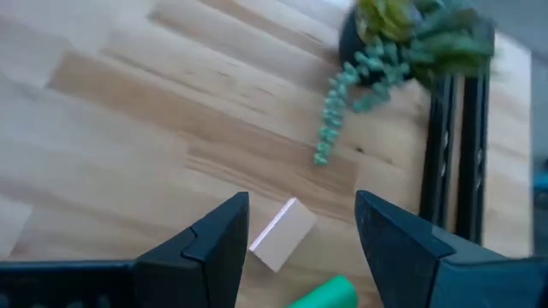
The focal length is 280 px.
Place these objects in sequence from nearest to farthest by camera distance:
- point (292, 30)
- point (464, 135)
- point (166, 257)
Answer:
point (166, 257) → point (292, 30) → point (464, 135)

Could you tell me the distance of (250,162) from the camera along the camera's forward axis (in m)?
0.265

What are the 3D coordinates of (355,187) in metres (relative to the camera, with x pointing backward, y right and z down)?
(-0.298, 0.082, 0.036)

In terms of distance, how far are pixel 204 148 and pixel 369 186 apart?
0.588 feet

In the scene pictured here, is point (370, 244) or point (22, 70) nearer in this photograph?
point (370, 244)

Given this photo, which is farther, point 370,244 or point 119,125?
point 119,125

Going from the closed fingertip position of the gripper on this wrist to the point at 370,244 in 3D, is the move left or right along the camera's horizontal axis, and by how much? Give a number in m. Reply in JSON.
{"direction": "right", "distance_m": 0.019}

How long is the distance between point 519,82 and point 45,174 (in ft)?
2.014

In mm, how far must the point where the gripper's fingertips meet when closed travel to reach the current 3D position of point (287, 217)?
153

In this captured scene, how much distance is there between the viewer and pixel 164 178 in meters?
0.237

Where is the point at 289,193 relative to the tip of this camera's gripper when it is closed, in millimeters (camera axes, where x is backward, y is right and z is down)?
(-163, 0, 20)

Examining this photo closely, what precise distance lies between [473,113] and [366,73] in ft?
0.618

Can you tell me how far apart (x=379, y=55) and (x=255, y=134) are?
14.0cm

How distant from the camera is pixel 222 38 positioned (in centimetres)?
27.9

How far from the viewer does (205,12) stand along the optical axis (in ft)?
0.916

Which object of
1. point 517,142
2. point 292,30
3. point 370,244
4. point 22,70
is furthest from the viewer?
point 517,142

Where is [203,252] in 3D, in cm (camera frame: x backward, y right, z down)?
(-6.1, -1.7, 2.2)

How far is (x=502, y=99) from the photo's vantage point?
1.339ft

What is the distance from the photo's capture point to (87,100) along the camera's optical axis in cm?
22.8

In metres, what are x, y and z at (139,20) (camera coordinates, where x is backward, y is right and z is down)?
(-0.255, -0.130, -0.124)

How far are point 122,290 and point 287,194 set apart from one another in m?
0.237

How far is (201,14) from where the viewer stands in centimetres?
27.7

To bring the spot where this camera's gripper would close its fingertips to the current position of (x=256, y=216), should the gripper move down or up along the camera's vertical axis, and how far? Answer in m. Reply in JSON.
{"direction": "down", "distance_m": 0.039}

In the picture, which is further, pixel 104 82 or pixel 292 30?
pixel 292 30

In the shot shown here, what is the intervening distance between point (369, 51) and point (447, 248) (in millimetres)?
238

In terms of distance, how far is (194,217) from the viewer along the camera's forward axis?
23.9 centimetres

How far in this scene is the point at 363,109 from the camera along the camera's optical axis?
1.045ft
